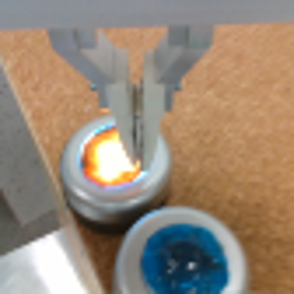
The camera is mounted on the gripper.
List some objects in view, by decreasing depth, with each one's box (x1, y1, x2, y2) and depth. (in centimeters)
- gray metal block: [0, 70, 56, 224], 148.9 cm
- silver metal can: [60, 116, 172, 228], 20.9 cm
- silver metal can: [112, 206, 248, 294], 18.2 cm
- white jar with blue gel: [116, 206, 248, 294], 18.1 cm

